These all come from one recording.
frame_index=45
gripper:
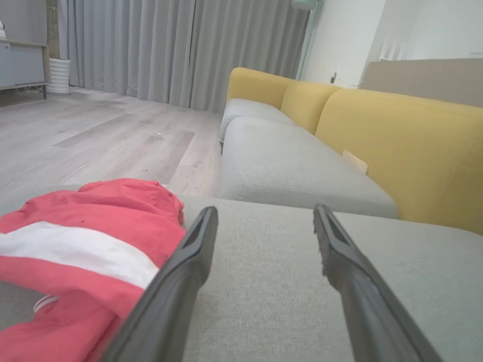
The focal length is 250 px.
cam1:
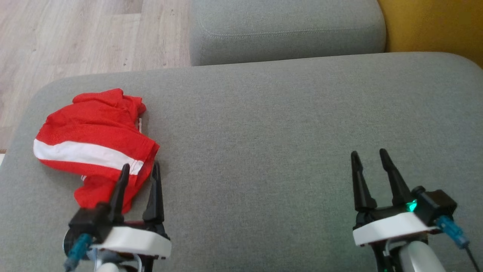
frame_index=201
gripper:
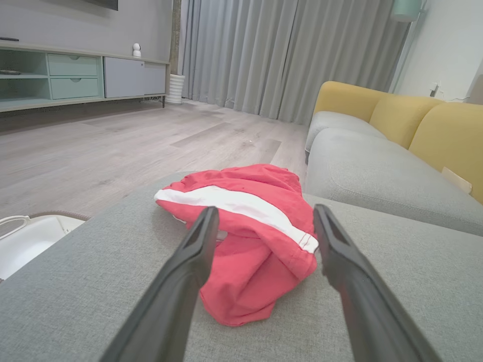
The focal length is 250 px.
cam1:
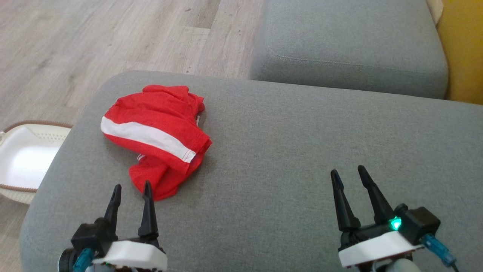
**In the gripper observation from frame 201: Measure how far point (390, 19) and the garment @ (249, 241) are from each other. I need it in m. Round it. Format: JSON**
{"estimate_m": 4.0}

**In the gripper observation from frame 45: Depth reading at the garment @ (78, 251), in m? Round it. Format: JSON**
{"estimate_m": 0.2}

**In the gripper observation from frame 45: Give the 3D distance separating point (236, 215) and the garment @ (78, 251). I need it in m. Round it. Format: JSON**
{"estimate_m": 0.3}

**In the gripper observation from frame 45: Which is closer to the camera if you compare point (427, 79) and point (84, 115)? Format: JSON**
{"estimate": "point (427, 79)"}

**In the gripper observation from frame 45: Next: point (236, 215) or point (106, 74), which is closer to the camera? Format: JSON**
{"estimate": "point (236, 215)"}

